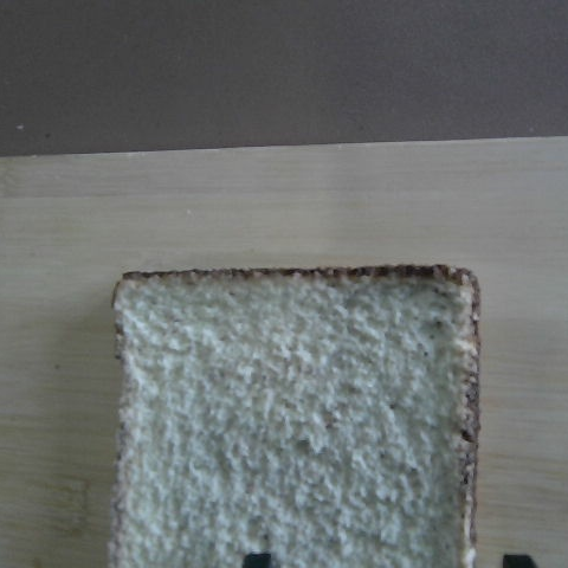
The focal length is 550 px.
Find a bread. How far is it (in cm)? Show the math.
Position in the image: (302, 411)
Opposite edges: (121, 416), (477, 416)
Size in pixels = 477 − 121 = 356 px
Actual size ≈ 10.9 cm
Depth = focal length × actual size ÷ size in pixels = 550 × 10.9 ÷ 356 = 16.8 cm
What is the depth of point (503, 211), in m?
0.166
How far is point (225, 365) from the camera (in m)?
0.167
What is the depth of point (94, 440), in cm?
18.2
